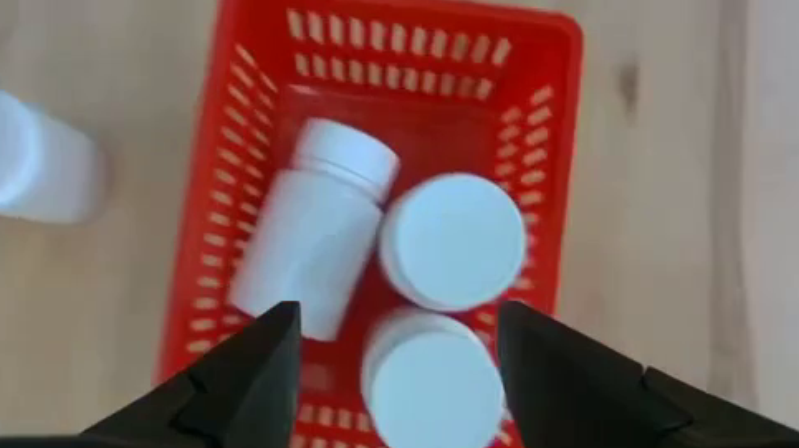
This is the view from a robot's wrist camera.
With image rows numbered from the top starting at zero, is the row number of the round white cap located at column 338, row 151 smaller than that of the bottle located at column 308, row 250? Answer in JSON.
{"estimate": "yes"}

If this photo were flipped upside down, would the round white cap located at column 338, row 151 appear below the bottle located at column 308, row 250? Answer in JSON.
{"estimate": "yes"}

